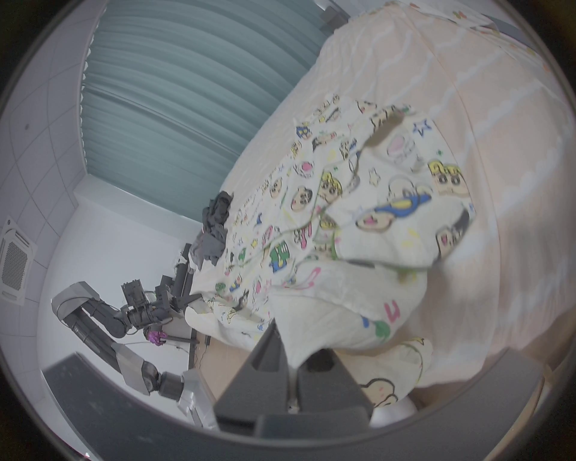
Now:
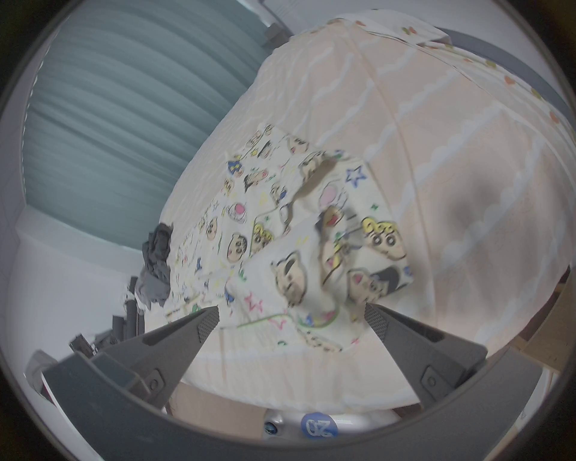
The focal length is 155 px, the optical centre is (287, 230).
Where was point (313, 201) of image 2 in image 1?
[382, 151]
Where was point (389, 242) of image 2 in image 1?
[454, 182]
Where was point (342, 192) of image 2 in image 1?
[409, 141]
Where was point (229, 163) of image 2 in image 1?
[298, 128]
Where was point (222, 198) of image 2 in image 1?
[287, 161]
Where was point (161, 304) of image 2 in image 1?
[213, 262]
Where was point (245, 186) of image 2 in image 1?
[313, 147]
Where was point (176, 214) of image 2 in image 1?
[238, 184]
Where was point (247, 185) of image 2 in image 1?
[315, 145]
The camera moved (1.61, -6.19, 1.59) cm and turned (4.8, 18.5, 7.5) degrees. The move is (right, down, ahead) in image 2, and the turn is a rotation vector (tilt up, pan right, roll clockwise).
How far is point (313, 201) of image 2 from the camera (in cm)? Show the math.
Match in image 1: (382, 151)
Lens distortion: too large to triangulate
Estimated depth ≈ 18.6 cm
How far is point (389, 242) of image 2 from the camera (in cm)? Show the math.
Match in image 1: (454, 182)
Lens distortion: too large to triangulate
Estimated depth ≈ 12.4 cm
